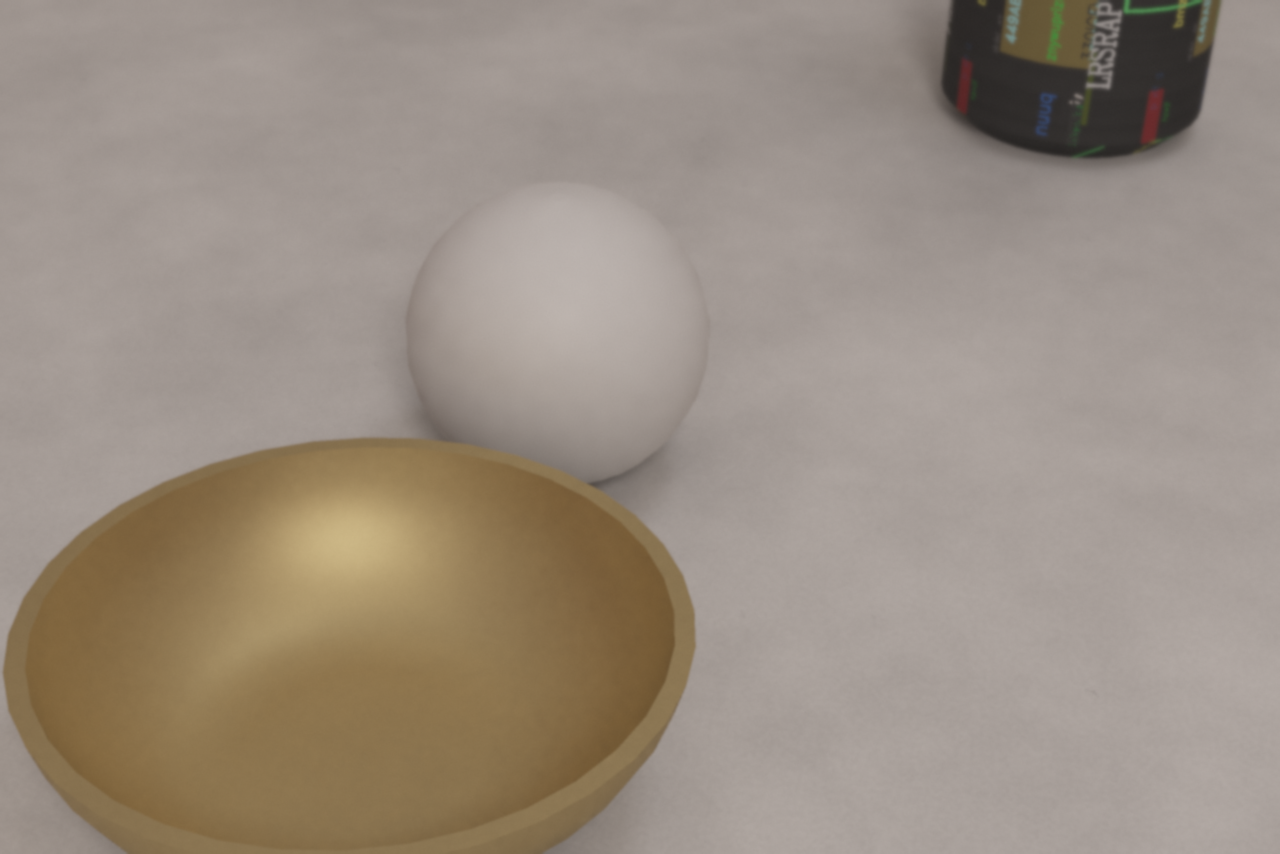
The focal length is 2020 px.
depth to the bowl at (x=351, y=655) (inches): 12.7
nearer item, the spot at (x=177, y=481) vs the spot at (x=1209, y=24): spot at (x=177, y=481)
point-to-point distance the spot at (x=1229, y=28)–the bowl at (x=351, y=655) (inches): 14.2
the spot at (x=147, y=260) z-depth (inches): 17.4
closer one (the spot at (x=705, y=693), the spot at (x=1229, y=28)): spot at (x=705, y=693)
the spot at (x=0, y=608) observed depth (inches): 13.3
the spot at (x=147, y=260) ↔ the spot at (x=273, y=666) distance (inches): 5.9
